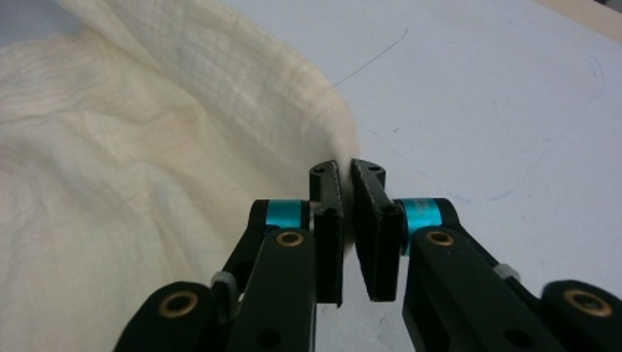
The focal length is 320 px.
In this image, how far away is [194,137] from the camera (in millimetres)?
198

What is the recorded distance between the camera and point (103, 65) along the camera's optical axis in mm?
228

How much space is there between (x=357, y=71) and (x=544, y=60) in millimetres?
143

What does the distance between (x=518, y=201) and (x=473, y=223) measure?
3.3 centimetres

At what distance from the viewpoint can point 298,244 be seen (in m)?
0.067

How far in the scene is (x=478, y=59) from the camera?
0.783 ft

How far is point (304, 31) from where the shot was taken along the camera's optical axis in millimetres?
253

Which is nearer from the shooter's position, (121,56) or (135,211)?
(135,211)

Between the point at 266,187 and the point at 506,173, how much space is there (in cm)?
14.5

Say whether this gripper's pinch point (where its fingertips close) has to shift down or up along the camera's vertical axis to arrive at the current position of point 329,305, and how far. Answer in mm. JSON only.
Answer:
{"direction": "down", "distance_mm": 58}

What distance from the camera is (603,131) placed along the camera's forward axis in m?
0.207

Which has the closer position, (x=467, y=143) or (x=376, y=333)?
(x=376, y=333)

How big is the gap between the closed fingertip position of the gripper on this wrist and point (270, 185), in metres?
0.072

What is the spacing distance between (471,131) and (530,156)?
0.124 feet

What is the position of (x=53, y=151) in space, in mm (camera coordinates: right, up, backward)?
(-162, 15, -199)

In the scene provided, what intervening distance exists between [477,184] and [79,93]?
26.9 cm

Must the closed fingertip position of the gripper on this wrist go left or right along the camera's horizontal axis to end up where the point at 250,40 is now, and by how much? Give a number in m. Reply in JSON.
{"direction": "left", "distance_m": 0.034}

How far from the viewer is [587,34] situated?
0.252 m

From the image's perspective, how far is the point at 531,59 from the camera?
239 mm

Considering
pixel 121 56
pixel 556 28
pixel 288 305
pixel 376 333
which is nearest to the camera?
pixel 288 305

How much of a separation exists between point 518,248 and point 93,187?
0.244m

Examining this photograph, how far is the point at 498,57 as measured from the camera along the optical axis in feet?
0.787

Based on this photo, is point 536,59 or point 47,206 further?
point 536,59

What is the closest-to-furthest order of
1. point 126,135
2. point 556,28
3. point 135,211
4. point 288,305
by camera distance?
point 288,305
point 135,211
point 126,135
point 556,28

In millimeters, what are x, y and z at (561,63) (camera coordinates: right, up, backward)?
(188, 84, -237)

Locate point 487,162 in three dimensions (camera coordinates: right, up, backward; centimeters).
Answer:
(11.0, 0.8, -19.7)

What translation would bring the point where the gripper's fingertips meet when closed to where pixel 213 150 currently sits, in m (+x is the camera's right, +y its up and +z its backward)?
(-0.067, 0.022, -0.080)
